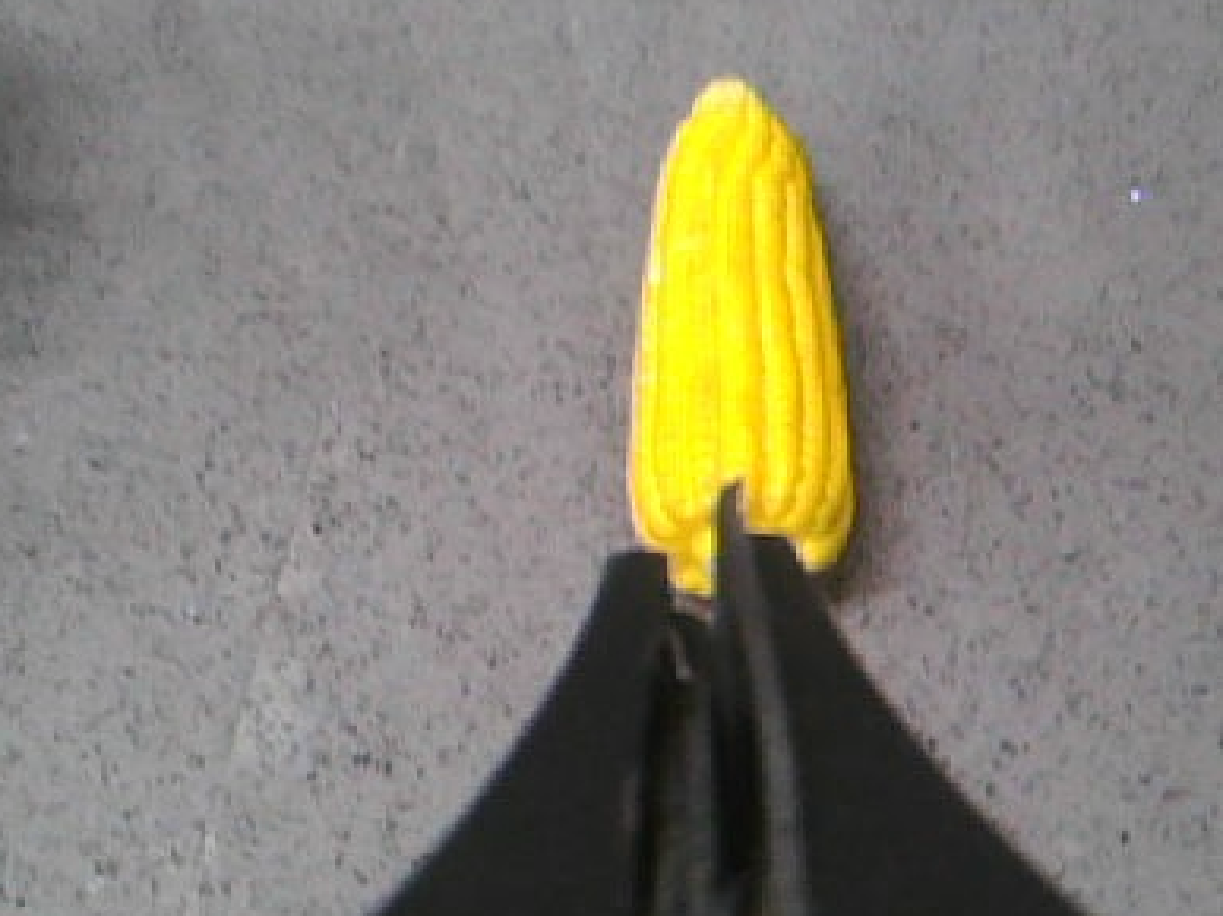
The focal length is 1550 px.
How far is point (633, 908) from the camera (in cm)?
7.0
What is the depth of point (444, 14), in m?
0.563
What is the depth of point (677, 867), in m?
0.086
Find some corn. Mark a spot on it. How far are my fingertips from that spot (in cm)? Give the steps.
Where the fingertips would meet: at (716, 664), depth ≈ 11.7 cm
Corn: at (737, 399), depth ≈ 35.1 cm
Ahead = object depth − fingertip depth = 35.1 − 11.7 = 23.4 cm
Right of the fingertips ≈ 1.1 cm
Down from the fingertips ≈ 0.5 cm
Distance = √(ahead² + right² + down²) = √(23.4² + 1.1² + 0.5²) = 23.4 cm
